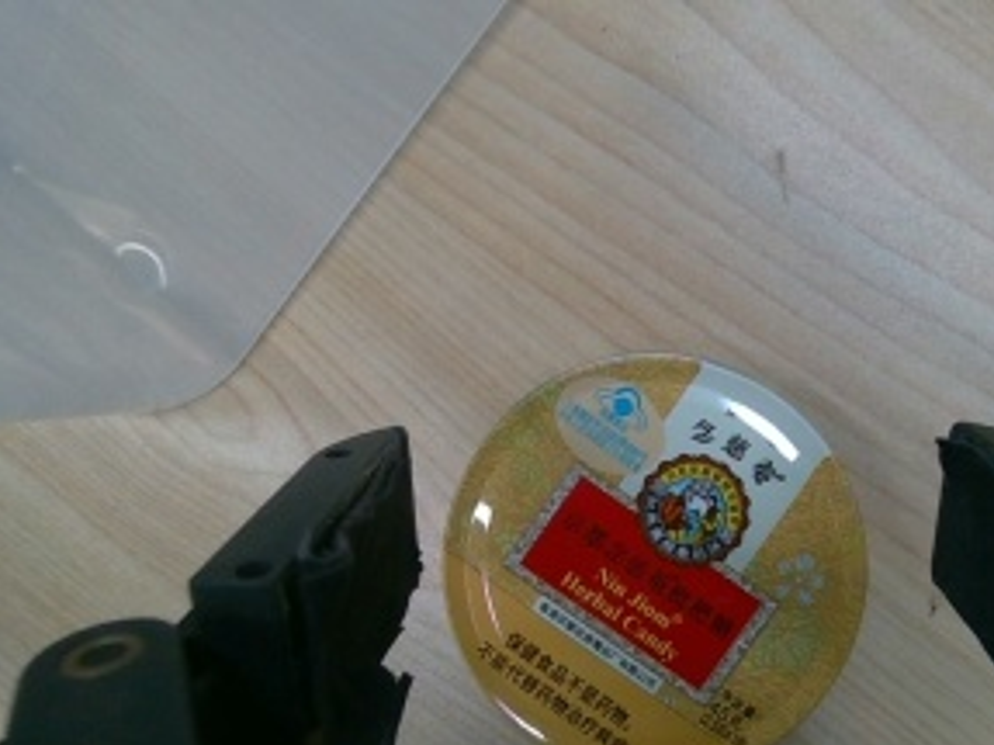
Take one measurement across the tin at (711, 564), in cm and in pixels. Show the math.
True size ≈ 6.8 cm
Edge pixels: (448, 564), (864, 564)
Apparent size = 864 − 448 = 416 px
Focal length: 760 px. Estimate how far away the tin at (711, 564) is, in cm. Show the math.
Distance = focal length × true size / apparent size = 760 × 6.8 / 416 = 12.4 cm
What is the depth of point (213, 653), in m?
0.06
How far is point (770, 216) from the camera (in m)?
0.14
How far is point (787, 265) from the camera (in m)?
0.14
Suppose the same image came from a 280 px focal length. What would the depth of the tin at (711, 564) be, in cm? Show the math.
Distance = focal length × true size / apparent size = 280 × 6.8 / 416 = 4.6 cm
